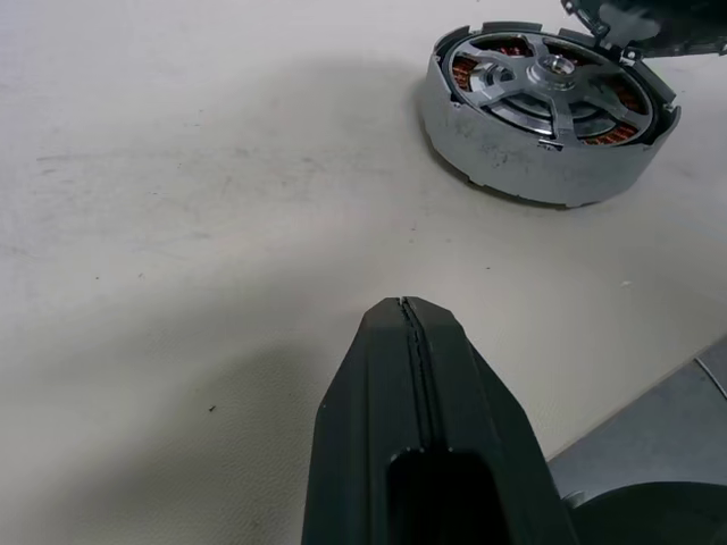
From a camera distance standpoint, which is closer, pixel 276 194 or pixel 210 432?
pixel 210 432

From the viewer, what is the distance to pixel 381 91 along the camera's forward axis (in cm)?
20.0

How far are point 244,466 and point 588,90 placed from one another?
6.95 inches

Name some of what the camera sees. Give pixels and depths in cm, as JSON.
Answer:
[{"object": "housing", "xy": [535, 147], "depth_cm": 15.1}]

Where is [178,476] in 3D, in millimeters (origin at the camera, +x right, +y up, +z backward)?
(-42, -46, -100)

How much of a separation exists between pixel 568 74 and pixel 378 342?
15.7 cm

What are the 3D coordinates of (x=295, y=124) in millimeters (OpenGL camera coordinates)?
(-27, 60, -180)

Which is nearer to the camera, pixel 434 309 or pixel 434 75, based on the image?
pixel 434 309

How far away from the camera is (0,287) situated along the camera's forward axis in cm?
12.0

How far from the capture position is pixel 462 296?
136 mm

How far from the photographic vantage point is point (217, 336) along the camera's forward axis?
0.377 feet

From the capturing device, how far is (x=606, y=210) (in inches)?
6.74

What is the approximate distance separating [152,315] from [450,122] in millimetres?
118

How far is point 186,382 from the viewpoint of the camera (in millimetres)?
114

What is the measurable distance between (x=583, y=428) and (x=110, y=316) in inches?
4.95

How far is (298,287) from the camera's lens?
12.9cm

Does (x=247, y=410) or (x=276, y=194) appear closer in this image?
(x=247, y=410)

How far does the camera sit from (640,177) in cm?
18.5
